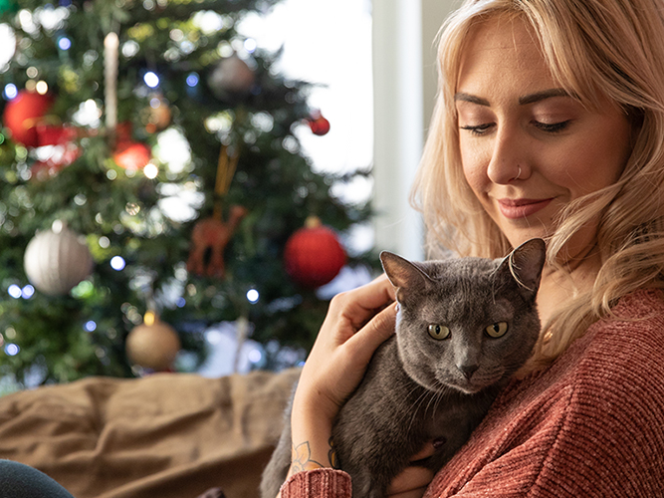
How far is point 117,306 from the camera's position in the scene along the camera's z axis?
2.45 meters

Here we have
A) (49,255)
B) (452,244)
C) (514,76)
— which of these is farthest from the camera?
(49,255)

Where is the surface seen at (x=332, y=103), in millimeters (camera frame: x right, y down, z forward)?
(3, -707, 3489)

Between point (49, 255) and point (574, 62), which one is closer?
point (574, 62)

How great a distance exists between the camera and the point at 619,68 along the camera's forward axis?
2.95 ft

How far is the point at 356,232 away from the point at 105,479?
2119 mm

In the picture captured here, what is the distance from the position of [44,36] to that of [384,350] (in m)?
1.95

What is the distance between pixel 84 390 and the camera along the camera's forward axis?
5.62 feet

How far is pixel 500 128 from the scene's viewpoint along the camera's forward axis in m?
0.94

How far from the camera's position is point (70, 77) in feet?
7.88

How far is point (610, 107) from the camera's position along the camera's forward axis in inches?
36.2

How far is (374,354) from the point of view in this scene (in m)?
1.02

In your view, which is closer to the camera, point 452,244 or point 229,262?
point 452,244

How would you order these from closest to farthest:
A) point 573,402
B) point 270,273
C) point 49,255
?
point 573,402
point 49,255
point 270,273

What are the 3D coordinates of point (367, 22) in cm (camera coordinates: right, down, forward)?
(17, -110, 351)

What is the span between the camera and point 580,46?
34.4 inches

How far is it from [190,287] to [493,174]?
1.77m

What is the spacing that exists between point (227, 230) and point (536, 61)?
1.65 metres

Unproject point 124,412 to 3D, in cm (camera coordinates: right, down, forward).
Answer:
(-49, 39, 167)

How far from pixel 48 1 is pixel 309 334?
1.45m

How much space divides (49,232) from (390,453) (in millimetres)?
1637

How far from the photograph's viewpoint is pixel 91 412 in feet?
5.38

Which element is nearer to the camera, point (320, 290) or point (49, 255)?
point (49, 255)
